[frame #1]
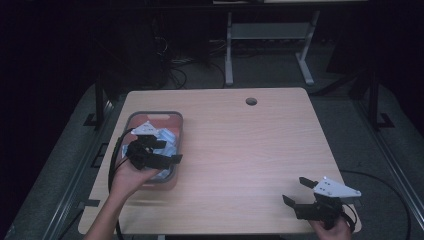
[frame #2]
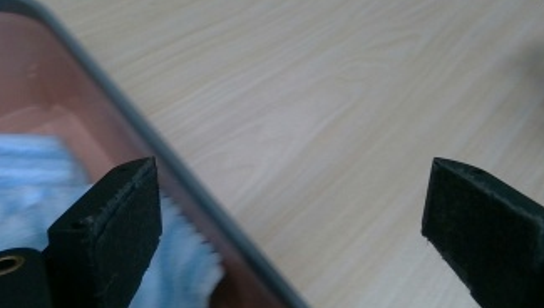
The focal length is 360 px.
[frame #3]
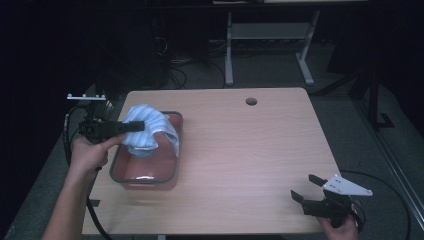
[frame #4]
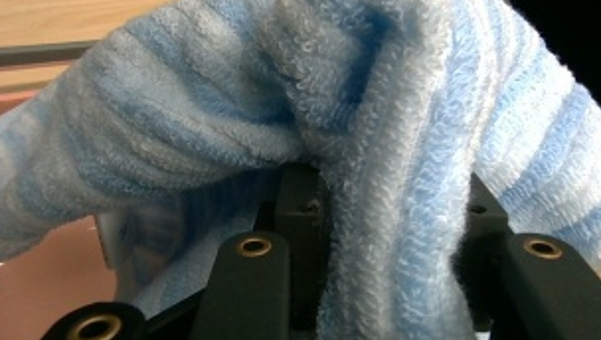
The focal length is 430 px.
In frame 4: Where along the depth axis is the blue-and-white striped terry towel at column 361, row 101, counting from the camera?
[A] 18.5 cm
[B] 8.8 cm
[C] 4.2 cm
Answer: [B]
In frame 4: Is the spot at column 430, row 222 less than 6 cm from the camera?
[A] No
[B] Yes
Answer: [A]
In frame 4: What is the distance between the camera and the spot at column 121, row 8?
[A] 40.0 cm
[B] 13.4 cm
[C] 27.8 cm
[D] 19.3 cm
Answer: [A]
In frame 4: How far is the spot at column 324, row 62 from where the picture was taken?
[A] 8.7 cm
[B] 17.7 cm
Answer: [A]
